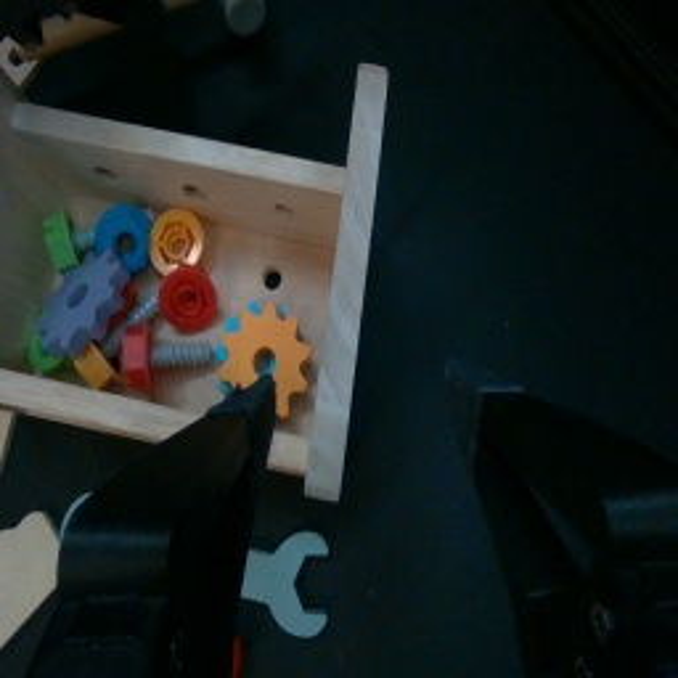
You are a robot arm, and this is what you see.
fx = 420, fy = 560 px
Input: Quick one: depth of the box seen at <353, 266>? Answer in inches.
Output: Maybe 6.5 inches.
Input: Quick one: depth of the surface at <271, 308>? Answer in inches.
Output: Maybe 10.1 inches.
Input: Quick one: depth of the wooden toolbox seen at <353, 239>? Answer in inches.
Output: Maybe 6.5 inches.
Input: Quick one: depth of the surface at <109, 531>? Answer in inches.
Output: Maybe 2.8 inches.
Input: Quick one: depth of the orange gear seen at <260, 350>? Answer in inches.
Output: Maybe 10.1 inches.
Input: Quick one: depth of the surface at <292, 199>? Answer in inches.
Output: Maybe 8.9 inches.
